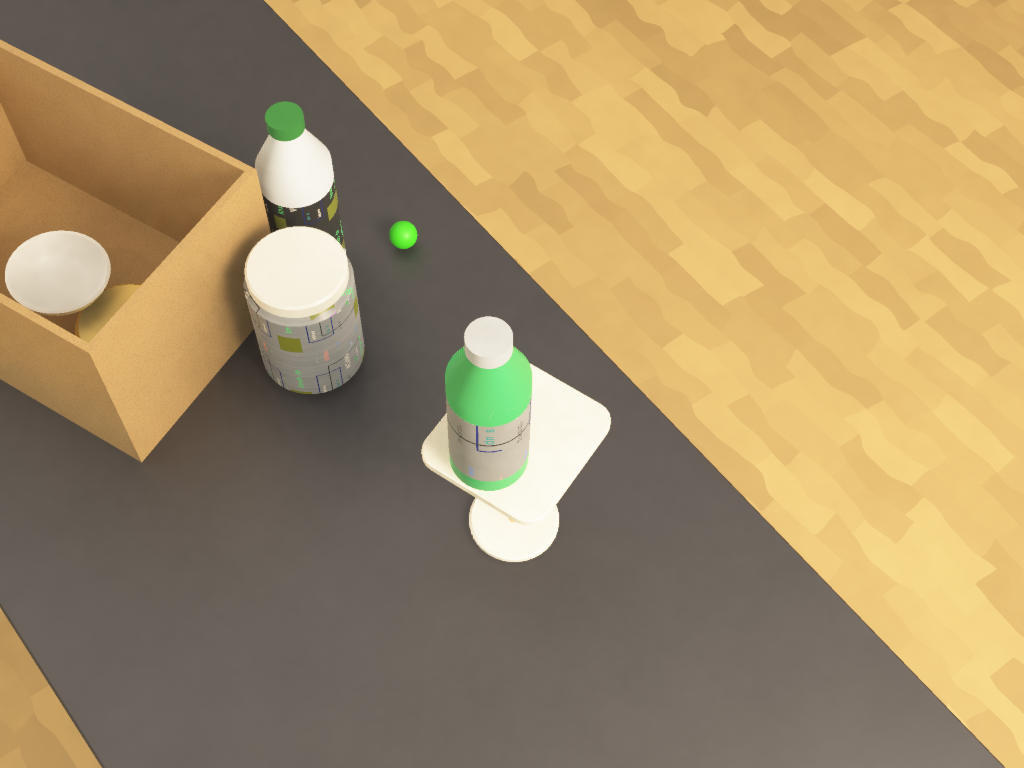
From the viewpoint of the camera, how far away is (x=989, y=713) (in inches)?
68.57

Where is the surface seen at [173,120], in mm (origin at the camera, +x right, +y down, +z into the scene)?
(-327, -255, 1315)

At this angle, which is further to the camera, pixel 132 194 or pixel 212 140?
pixel 212 140

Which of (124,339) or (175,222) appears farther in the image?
(175,222)

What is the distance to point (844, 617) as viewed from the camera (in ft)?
3.492

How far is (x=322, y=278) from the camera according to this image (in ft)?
3.491

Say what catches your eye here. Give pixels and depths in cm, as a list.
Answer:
- bottle [488, 407]: 85.6 cm

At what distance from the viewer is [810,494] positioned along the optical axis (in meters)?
1.898

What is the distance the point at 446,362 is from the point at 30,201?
424 millimetres

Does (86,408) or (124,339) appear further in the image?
(86,408)

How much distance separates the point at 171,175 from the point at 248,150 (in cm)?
16.6

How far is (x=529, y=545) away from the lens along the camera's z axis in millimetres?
1084

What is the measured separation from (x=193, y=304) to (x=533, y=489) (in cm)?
32.6

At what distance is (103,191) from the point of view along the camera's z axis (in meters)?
1.242

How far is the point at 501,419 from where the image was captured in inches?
34.12

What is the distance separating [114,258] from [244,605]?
0.362 m

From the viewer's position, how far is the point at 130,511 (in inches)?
43.42

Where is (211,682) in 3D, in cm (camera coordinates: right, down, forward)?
(-22.8, 22.6, 103.1)
